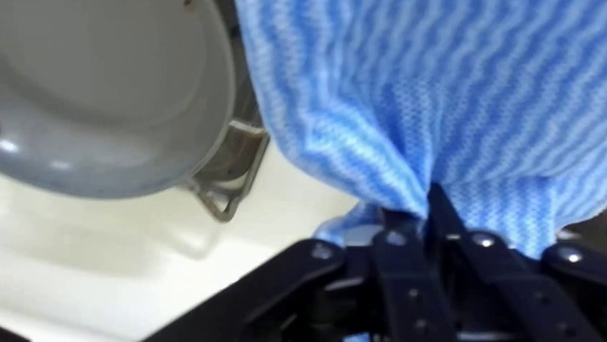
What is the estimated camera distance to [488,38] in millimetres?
136

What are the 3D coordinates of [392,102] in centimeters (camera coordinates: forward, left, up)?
(14.6, -2.5, 1.9)

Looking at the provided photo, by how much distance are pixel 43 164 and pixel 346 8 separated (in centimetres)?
28.3

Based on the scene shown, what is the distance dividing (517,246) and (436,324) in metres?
0.08

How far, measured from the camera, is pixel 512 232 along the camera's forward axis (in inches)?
6.33

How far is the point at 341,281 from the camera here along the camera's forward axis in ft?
0.39

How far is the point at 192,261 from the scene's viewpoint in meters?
0.47

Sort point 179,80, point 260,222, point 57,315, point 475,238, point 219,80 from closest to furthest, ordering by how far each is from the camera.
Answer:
point 475,238
point 219,80
point 179,80
point 57,315
point 260,222

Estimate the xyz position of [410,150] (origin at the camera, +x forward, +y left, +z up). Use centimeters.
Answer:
(15.1, -3.1, 0.6)

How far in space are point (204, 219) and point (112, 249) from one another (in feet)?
0.27

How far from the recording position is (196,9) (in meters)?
0.28

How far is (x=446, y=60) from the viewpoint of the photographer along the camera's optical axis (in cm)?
14.0

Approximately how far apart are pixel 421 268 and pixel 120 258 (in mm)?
396

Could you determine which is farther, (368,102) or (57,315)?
(57,315)

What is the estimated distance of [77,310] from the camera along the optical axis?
16.07 inches

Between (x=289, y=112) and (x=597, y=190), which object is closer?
(x=289, y=112)

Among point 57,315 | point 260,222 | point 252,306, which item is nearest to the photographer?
point 252,306

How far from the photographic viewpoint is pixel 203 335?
3.67 inches

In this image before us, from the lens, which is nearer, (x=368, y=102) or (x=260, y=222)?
(x=368, y=102)

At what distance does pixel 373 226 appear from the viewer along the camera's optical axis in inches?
5.95

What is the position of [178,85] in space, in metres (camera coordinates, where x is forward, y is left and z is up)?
(0.319, 0.076, 0.053)

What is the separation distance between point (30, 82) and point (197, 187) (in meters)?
0.14
